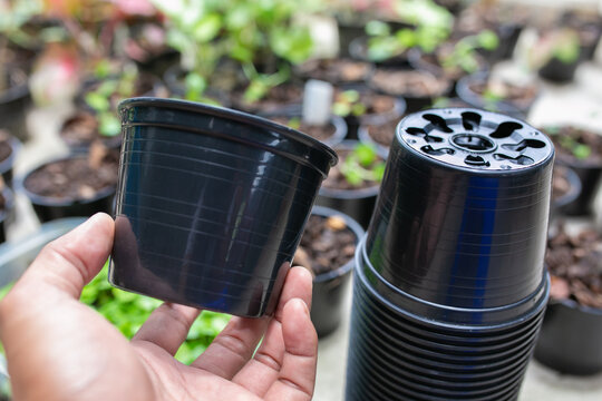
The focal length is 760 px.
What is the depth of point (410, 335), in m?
0.39
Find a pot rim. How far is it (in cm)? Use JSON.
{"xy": [232, 117], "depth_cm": 36.6}
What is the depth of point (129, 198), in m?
0.39
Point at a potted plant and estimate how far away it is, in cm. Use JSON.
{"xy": [328, 263], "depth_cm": 62.1}
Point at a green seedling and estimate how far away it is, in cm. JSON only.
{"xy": [362, 165], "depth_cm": 78.9}
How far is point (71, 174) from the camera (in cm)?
76.2
